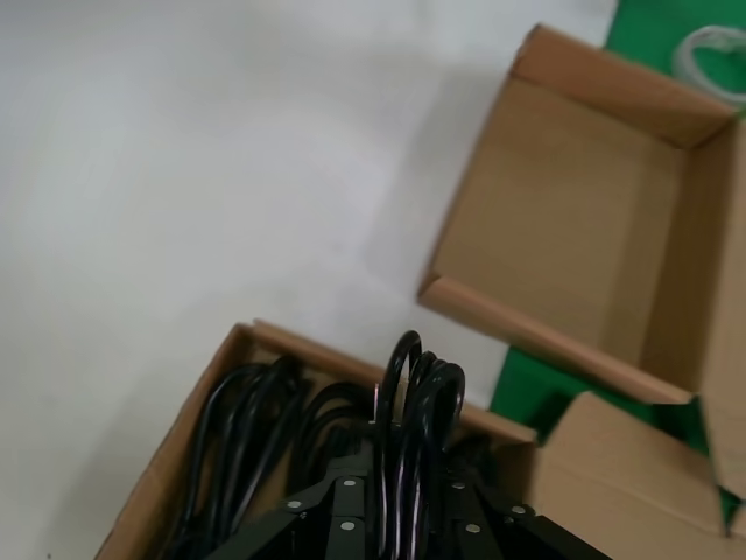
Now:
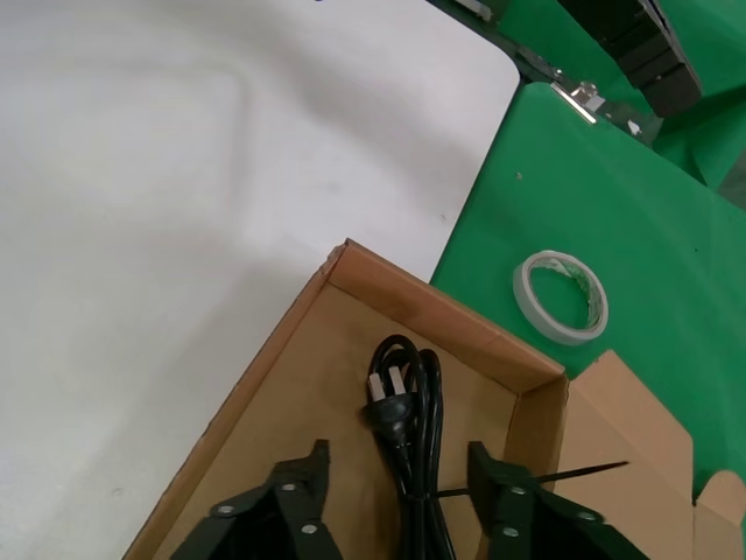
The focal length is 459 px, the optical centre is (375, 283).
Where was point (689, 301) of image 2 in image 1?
out of view
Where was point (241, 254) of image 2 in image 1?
[442, 60]
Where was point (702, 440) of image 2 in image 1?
out of view
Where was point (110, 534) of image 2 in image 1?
[407, 245]
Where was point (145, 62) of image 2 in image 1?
out of view
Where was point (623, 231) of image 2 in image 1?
out of view
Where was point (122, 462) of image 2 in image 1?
[401, 203]
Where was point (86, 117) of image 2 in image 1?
out of view
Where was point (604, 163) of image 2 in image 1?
out of view
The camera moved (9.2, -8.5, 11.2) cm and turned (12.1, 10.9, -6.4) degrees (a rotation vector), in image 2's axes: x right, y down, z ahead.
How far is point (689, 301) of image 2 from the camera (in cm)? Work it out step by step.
Same point in image 1: out of view, so can't triangulate
Depth by eye ≈ 48.6 cm
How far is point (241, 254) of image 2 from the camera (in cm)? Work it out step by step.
Same point in image 1: (442, 60)
Lens distortion: small
With the camera's turn undone = (442, 60) rotated by (-12.1, -10.9, 6.4) degrees = (370, 175)
Shift in x = 370 - 241 = 129 px
Pixels from centre = 370 - 375 = -5 px
Depth = (focal length × move right - pixels from centre × move ahead) / shift = (459 × 9.2 - (-5) × 11.2) / 129 = (4222.8 - (-56)) / 129 = 4278.8 / 129 = 33.2 cm
